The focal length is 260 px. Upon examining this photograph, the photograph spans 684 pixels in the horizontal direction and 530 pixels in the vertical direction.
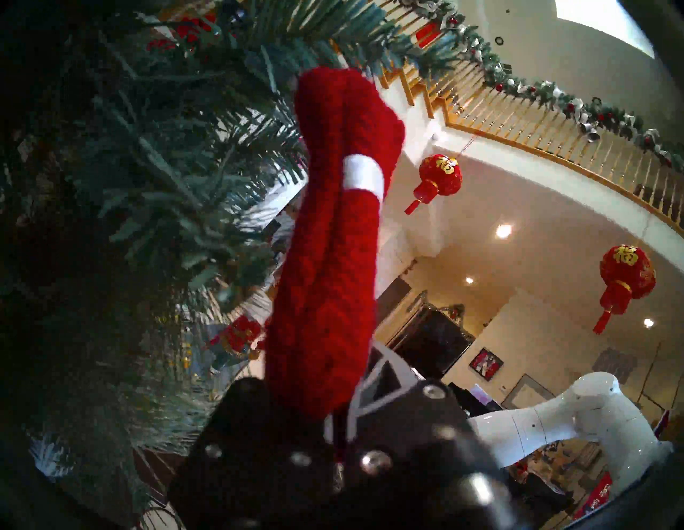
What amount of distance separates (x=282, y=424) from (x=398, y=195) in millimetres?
3441

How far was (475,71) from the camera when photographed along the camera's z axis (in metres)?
2.283

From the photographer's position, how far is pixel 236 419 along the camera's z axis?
6.8 centimetres

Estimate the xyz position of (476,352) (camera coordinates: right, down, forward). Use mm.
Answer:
(1919, 1222, 3511)

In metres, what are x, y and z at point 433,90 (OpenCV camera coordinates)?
(0.875, -1.654, 2.253)

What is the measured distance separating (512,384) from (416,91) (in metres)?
3.636

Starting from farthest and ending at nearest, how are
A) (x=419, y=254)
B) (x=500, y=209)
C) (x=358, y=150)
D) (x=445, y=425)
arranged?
(x=419, y=254)
(x=500, y=209)
(x=358, y=150)
(x=445, y=425)

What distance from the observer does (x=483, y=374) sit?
10.979 ft

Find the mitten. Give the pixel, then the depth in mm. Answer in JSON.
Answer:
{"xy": [333, 236], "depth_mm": 80}

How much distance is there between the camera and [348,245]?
0.079 meters

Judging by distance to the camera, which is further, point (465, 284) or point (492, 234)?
point (465, 284)

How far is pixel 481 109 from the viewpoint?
95.62 inches

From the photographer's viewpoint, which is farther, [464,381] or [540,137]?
[464,381]

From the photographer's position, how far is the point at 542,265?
264.7 cm

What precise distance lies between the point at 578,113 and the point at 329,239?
3.037m

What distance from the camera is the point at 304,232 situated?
0.082m

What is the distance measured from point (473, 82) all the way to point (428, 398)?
11.139 feet

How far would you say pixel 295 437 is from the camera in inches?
2.50
